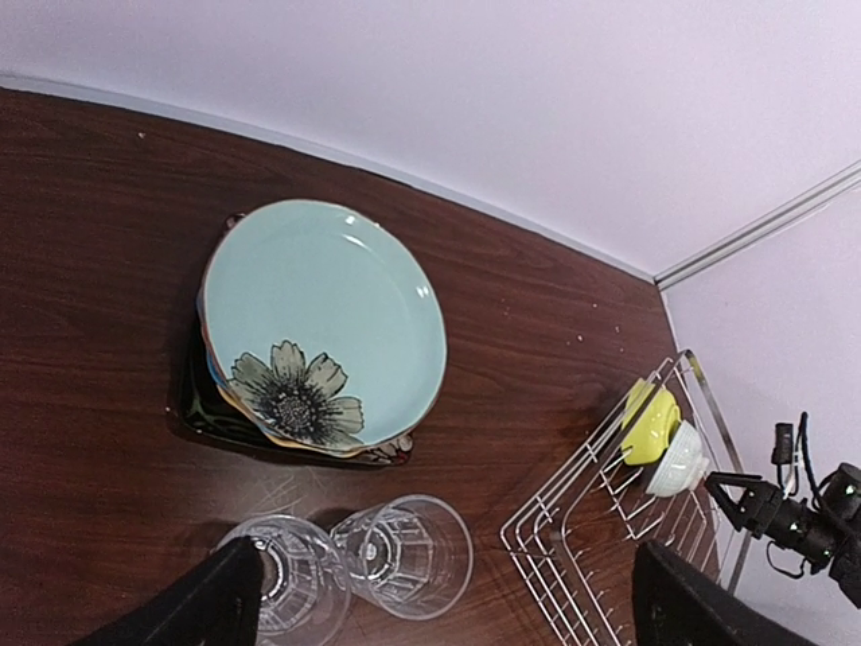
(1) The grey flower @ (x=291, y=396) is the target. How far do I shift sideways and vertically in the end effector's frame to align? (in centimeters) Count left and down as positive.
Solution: 10.5, 7.1
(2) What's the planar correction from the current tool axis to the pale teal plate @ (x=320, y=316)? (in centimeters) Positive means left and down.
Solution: 9.4, 3.5
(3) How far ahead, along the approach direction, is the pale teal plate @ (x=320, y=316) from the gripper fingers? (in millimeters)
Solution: 241
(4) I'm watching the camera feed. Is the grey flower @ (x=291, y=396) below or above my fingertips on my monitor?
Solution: above
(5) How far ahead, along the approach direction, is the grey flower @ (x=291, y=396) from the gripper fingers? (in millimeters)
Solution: 186
